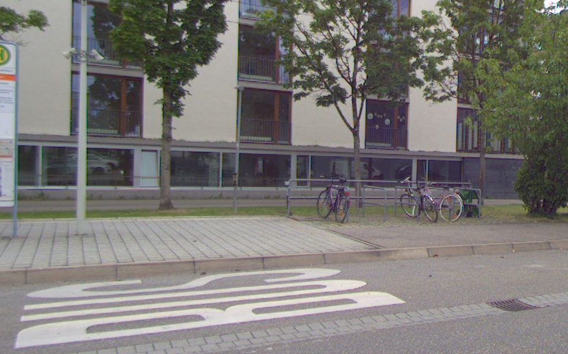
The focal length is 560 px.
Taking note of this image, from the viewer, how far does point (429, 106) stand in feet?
97.0

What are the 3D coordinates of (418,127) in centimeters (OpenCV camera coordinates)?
(722, -256, 2940)

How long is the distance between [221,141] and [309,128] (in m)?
4.75

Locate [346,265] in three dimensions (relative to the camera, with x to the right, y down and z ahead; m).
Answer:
(0.95, 1.29, 8.49)

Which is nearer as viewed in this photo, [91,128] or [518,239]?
[518,239]

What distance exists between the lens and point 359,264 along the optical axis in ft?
28.1

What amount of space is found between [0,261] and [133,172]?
1594 centimetres

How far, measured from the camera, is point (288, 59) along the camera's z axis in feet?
67.7

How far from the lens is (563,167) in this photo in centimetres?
1518

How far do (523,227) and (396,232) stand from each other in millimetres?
3343

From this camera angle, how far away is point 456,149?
28.7m

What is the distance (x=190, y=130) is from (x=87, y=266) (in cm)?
1788

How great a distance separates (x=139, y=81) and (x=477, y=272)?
19.6m

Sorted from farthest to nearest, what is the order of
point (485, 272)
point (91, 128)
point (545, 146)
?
1. point (91, 128)
2. point (545, 146)
3. point (485, 272)

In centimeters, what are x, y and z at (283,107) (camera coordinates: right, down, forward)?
(8, -341, 2896)

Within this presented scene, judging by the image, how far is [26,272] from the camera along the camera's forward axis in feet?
25.1

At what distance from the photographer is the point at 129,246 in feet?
29.7

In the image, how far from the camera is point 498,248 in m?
9.98

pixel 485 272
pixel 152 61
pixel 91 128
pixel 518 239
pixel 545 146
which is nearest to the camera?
pixel 485 272

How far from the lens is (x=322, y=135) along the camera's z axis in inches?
1083

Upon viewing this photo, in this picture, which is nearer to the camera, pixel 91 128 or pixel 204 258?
pixel 204 258

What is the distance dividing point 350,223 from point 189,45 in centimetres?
863

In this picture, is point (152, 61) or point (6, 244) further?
point (152, 61)
